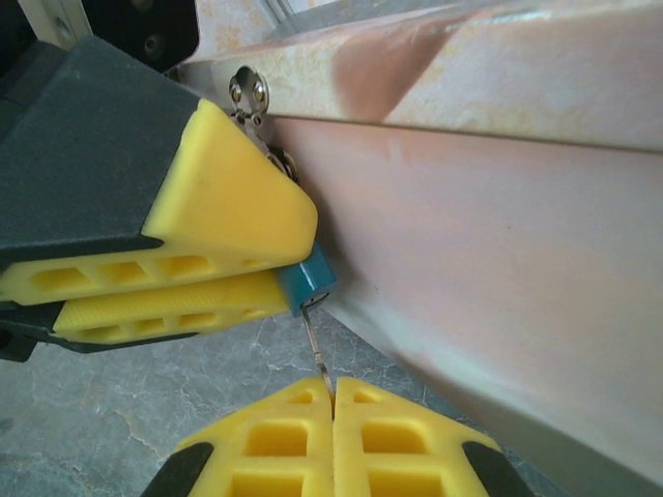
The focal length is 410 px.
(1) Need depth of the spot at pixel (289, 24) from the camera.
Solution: The camera is separated from the spot at pixel (289, 24) by 27.8 in.
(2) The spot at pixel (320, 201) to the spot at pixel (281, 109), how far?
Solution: The Euclidean distance from the spot at pixel (320, 201) to the spot at pixel (281, 109) measures 0.9 in.
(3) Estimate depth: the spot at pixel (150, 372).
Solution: The camera is separated from the spot at pixel (150, 372) by 11.8 in.
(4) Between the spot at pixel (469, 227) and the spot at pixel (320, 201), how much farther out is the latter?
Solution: Along the optical axis, the spot at pixel (320, 201) is offset behind the spot at pixel (469, 227) by 1.5 in.
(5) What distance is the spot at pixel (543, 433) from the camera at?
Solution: From where the picture was taken, the spot at pixel (543, 433) is about 3.0 in away.
